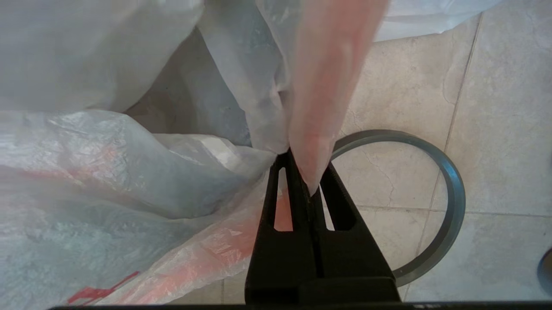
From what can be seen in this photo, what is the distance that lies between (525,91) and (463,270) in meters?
0.284

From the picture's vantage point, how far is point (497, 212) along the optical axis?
1.368 ft

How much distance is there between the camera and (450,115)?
0.367m

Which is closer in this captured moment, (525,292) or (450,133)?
(450,133)

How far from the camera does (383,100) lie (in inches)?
14.01

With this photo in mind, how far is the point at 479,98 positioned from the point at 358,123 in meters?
0.165

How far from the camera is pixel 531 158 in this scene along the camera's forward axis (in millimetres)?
394

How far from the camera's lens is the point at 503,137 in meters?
0.382

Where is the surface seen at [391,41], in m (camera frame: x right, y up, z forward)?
(0.140, 0.139, 0.335)

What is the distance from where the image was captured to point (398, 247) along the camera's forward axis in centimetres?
42.9

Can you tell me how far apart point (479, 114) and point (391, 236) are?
0.211 metres

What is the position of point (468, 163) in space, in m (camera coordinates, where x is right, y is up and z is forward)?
(0.274, -0.011, 0.390)

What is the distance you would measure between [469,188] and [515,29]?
21.5 centimetres

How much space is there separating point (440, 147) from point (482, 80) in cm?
9.9

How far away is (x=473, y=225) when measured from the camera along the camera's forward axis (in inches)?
16.58

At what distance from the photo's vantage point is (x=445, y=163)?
38.0 cm

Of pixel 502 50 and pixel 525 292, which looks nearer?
pixel 502 50

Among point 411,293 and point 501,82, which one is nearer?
point 501,82

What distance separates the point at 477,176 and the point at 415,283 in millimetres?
198

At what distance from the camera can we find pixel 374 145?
377mm

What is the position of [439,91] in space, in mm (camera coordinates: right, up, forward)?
(211, 83, 356)
